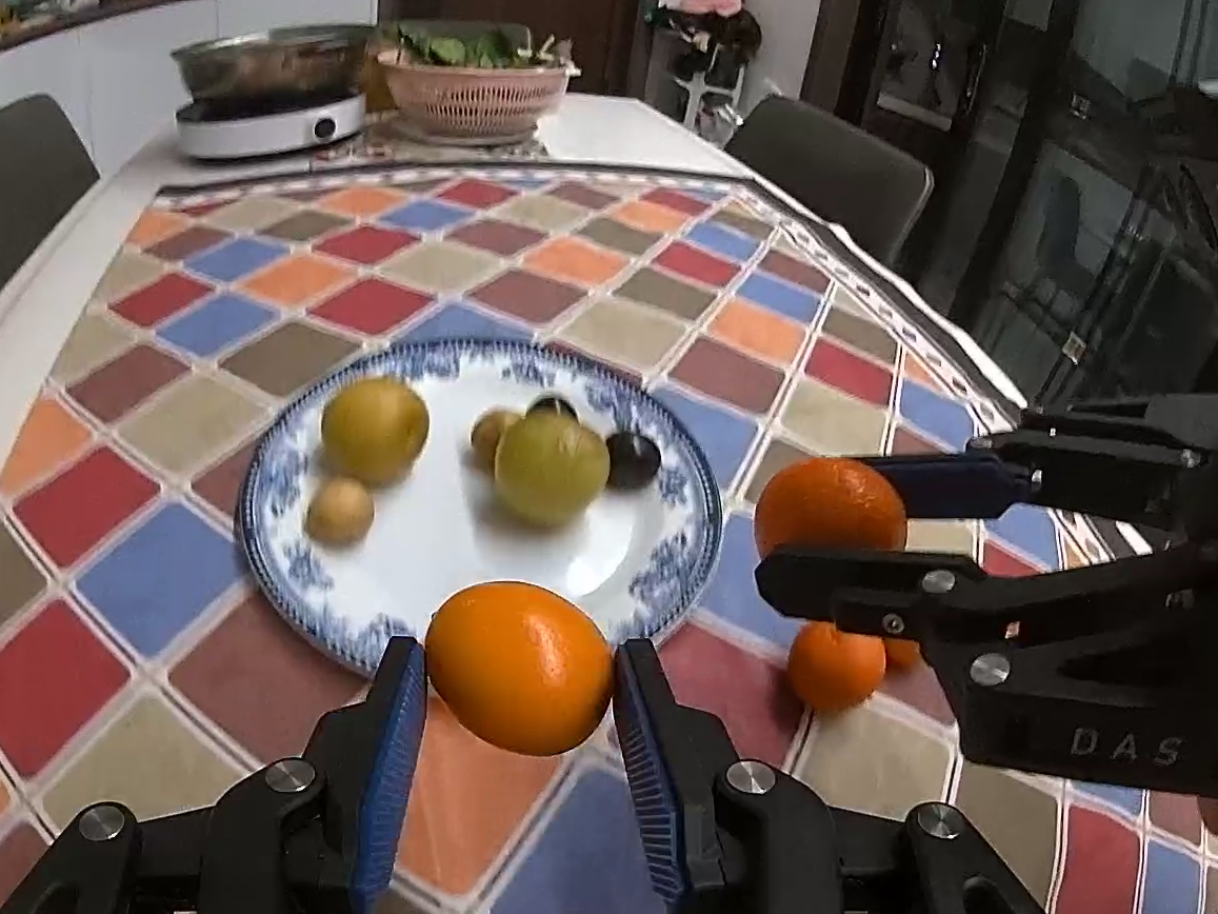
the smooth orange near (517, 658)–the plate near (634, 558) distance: 7 inches
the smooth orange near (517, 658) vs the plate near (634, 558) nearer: the smooth orange
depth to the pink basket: 25 inches
